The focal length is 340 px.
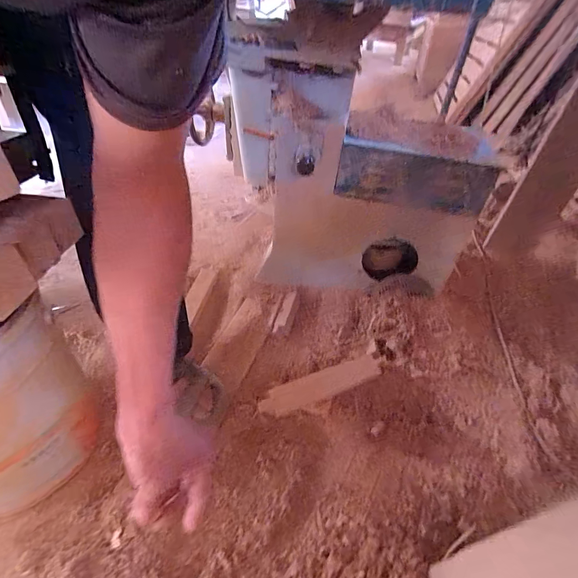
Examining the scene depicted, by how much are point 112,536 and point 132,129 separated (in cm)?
63.4

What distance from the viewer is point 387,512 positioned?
61.7 cm

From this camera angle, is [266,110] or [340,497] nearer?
[340,497]

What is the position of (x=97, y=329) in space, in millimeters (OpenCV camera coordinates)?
(-510, 107, 899)

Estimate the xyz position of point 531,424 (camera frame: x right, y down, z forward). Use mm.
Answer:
(522, 292, 728)

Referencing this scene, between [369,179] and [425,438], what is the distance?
0.600 meters

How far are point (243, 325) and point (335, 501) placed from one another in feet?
1.535

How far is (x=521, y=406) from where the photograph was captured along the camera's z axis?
0.762 m

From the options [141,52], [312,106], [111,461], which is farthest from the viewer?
[312,106]

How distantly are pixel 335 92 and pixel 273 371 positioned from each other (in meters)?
0.637

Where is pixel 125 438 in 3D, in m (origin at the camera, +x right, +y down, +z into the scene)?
(-0.163, 0.150, 0.337)

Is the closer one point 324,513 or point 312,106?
point 324,513

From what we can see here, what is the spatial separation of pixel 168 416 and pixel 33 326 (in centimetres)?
31.2

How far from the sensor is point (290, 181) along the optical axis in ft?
2.663

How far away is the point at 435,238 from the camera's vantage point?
0.883m

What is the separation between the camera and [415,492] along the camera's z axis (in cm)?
63.5

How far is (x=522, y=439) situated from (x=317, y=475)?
1.448ft

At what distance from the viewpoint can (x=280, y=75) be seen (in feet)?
2.323

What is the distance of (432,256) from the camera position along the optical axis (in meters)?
0.918

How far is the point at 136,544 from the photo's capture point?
0.552 meters

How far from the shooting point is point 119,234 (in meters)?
0.315

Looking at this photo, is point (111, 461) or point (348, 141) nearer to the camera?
point (111, 461)

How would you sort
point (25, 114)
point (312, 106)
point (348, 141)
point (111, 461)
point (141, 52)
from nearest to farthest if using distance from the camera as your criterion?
point (141, 52)
point (25, 114)
point (111, 461)
point (312, 106)
point (348, 141)
